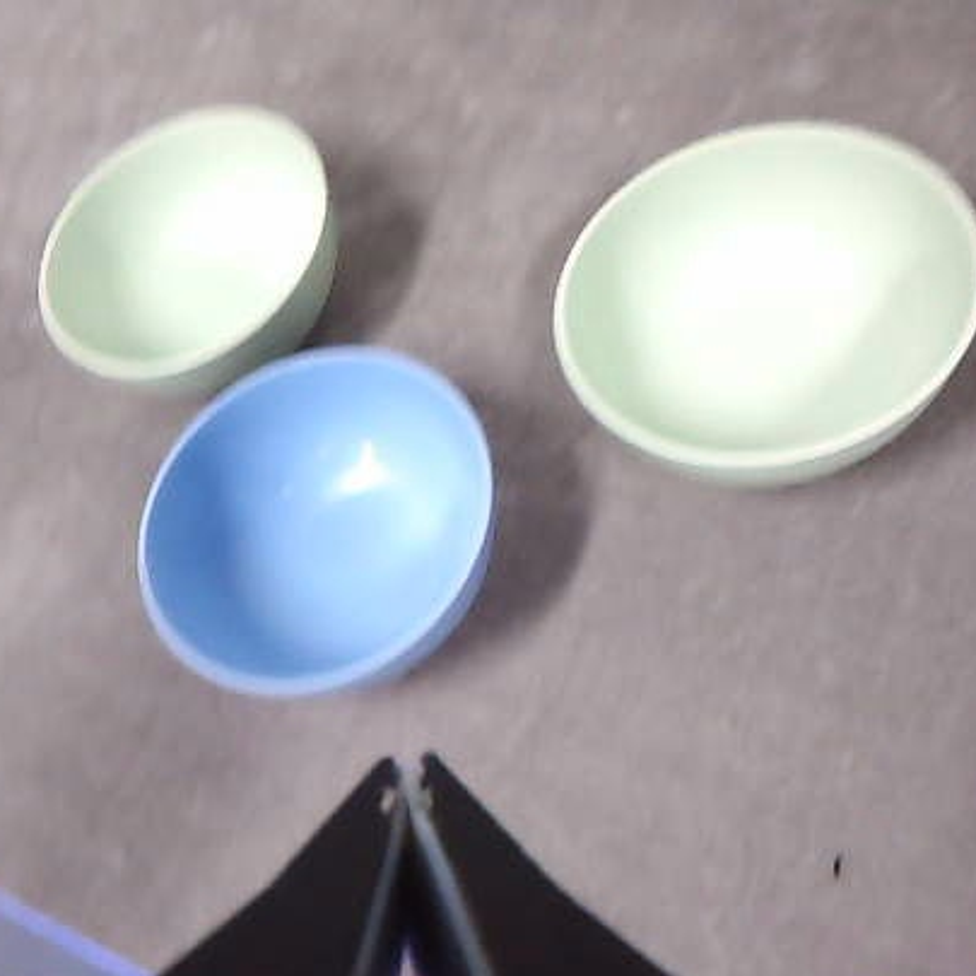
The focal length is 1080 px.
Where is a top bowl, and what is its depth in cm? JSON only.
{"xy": [772, 300], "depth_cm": 41.5}
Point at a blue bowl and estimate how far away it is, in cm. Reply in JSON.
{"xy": [319, 512], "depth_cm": 45.1}
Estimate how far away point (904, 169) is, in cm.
36.4
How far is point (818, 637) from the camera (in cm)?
36.8
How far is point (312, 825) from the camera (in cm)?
40.3
